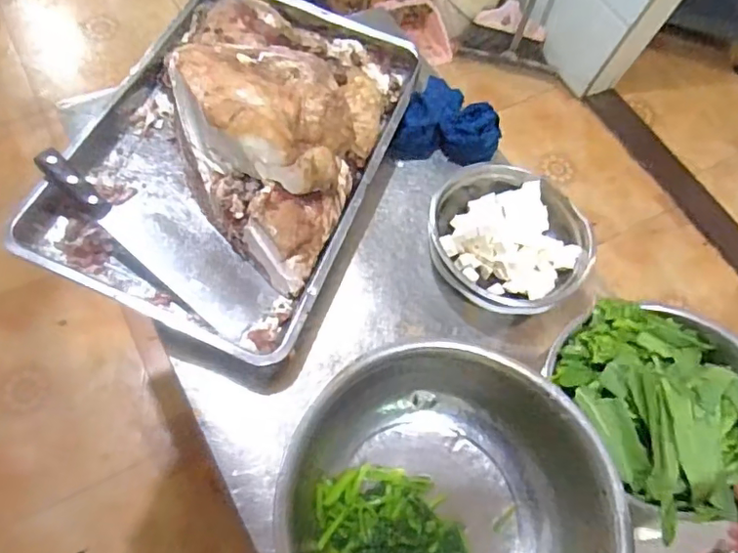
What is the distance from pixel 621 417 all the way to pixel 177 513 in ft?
3.45

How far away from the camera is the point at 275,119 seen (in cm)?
65.1

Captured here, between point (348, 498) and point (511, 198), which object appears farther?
point (511, 198)

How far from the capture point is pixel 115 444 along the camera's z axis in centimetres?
129.2

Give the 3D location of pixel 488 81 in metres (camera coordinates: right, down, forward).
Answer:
(0.414, -0.692, 2.048)

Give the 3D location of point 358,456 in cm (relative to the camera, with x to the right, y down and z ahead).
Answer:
(-1.4, 21.0, 63.2)

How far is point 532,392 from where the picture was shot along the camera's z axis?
62.2 cm

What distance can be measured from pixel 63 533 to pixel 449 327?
1068 millimetres

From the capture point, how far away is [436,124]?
2.770 feet

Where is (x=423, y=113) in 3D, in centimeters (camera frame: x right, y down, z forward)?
(7.7, -24.4, 84.8)

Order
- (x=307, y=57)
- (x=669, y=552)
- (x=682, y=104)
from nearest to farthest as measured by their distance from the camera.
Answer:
(x=669, y=552)
(x=307, y=57)
(x=682, y=104)

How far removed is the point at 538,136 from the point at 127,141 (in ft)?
5.12

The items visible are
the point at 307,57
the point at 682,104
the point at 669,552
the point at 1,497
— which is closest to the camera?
the point at 669,552

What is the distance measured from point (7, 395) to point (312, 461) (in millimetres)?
1109

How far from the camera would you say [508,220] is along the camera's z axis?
767 millimetres

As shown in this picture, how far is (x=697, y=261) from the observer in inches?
75.35

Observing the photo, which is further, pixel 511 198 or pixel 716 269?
pixel 716 269

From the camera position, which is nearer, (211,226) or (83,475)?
(211,226)

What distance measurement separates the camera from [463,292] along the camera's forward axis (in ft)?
2.45

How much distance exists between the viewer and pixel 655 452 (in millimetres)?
608

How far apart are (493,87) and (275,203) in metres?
1.57

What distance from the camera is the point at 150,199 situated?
713 mm

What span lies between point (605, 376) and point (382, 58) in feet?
1.94
